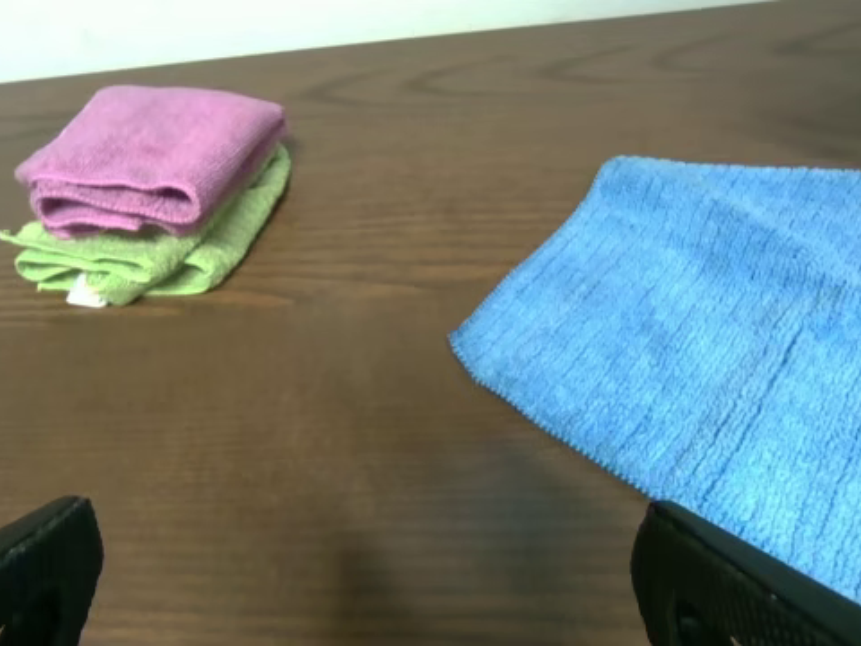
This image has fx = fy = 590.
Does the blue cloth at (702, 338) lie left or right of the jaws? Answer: right
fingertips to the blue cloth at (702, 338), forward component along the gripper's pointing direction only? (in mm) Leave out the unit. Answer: 175
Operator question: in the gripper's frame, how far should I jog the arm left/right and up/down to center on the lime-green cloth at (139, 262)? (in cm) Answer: left 11.7, then down 3.4
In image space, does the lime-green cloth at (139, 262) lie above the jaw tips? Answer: yes
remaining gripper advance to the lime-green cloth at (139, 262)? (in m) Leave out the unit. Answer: 0.219
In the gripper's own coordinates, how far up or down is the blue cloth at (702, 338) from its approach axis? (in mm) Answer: down 56
